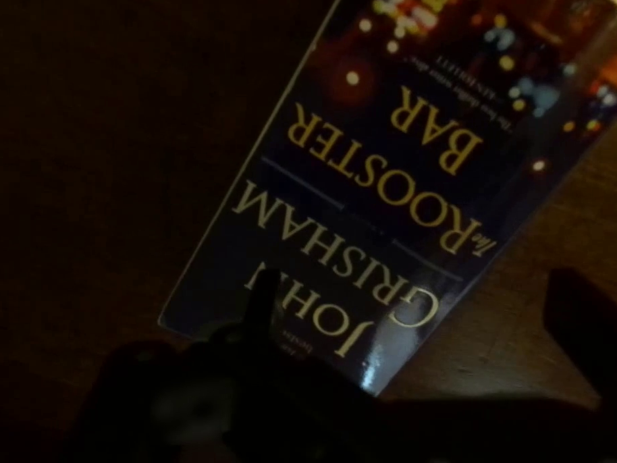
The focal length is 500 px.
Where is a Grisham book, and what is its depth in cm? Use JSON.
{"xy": [470, 75], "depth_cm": 17.3}
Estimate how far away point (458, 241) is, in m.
0.197
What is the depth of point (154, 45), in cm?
20.1
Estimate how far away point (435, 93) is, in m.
0.176
